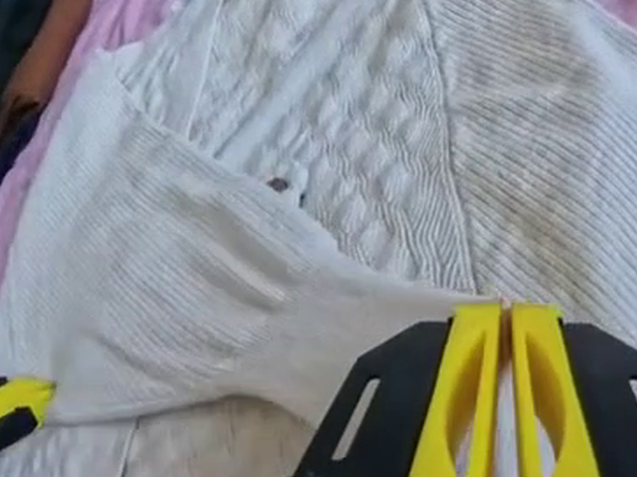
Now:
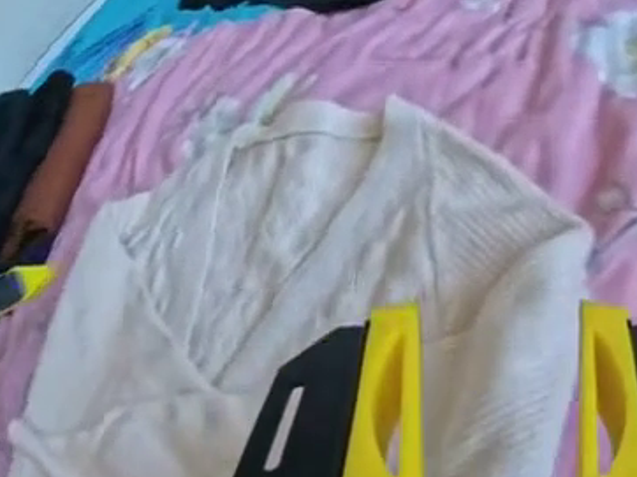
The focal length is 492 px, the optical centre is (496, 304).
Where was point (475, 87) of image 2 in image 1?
out of view
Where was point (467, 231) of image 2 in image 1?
out of view
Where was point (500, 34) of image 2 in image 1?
out of view
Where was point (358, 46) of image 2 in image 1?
out of view
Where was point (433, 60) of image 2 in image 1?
out of view
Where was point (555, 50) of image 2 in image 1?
out of view
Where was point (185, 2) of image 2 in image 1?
out of view
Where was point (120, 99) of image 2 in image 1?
out of view
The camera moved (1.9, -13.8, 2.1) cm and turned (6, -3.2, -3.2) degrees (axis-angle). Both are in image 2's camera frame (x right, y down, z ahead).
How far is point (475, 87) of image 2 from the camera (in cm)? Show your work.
Same point in image 1: out of view, so can't triangulate
Estimated depth ≈ 37.3 cm
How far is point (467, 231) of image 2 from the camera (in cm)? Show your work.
Same point in image 1: out of view, so can't triangulate
Estimated depth ≈ 32.0 cm
